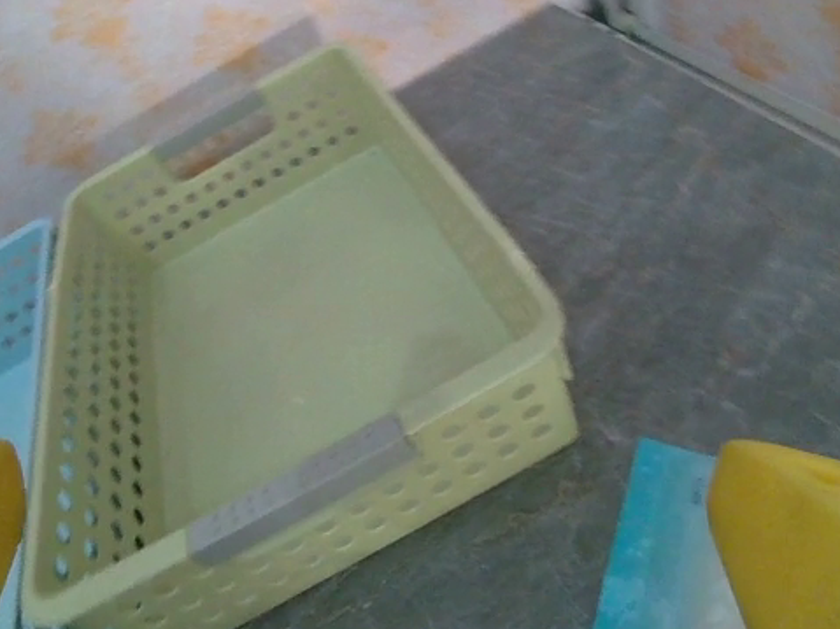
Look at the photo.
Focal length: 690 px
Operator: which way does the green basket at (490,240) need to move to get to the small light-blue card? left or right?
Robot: right
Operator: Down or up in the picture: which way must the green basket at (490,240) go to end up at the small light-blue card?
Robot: down
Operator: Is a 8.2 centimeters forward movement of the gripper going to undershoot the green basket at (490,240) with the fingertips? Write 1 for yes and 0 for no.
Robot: 1
